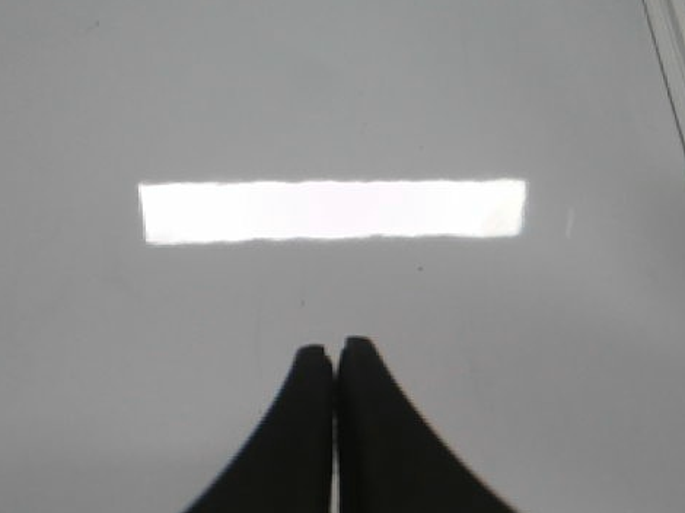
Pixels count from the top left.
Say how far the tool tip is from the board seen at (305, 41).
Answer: ~8.8 inches
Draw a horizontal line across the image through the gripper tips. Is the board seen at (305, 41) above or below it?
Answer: above
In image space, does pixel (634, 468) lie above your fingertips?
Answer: no
